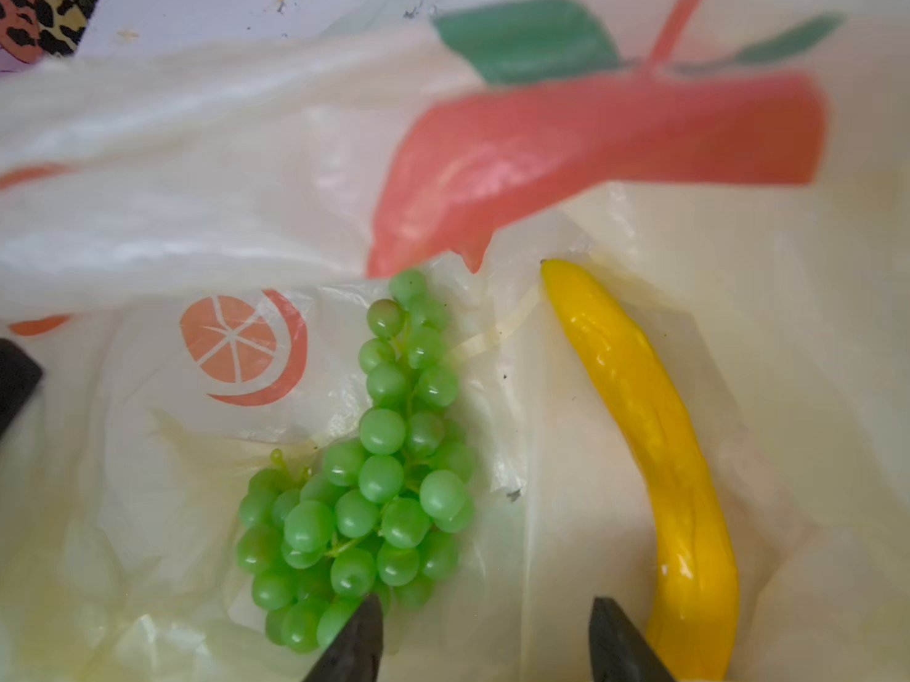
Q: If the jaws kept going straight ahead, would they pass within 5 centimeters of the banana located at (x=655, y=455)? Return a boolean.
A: false
